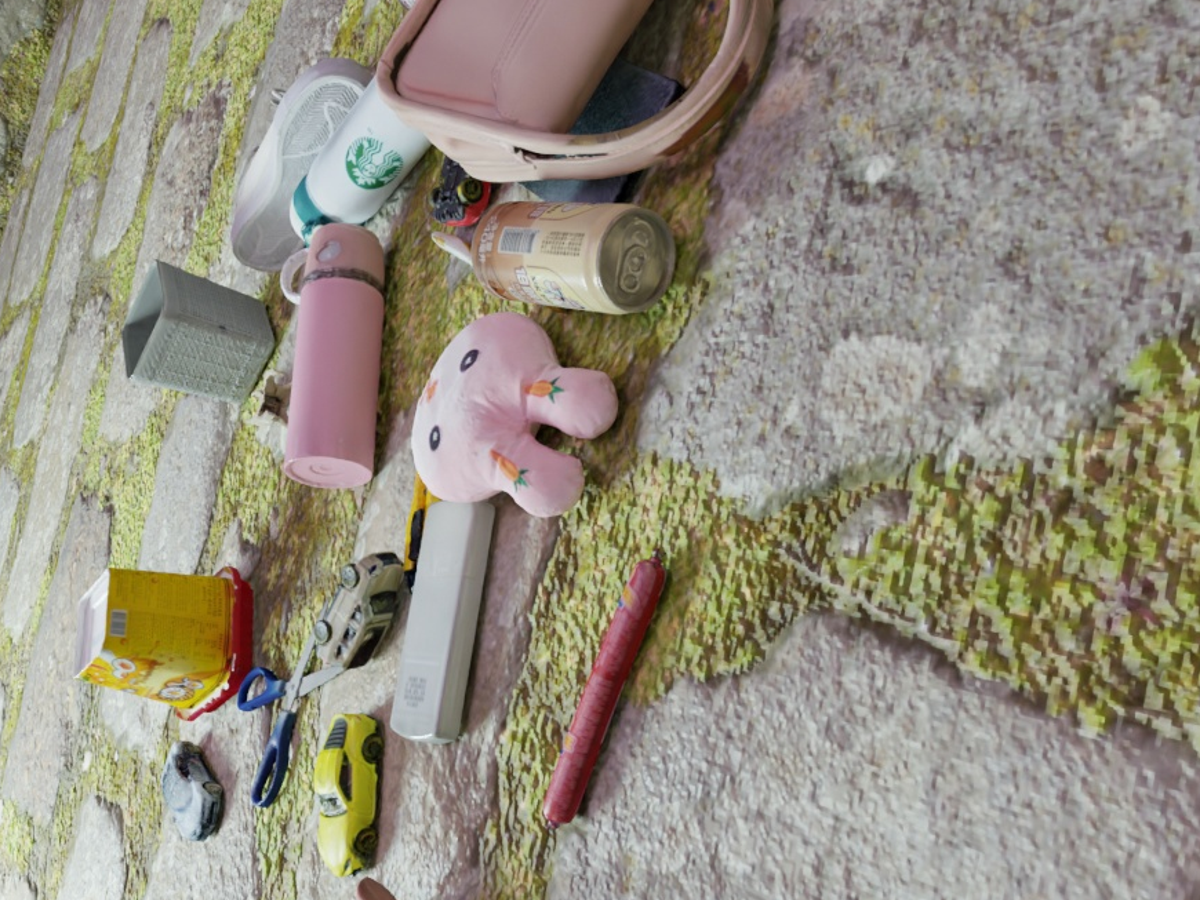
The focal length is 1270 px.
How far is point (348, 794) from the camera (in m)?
0.808
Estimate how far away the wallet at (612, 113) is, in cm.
76.3
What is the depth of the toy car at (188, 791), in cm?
105.2
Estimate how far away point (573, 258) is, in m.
0.678
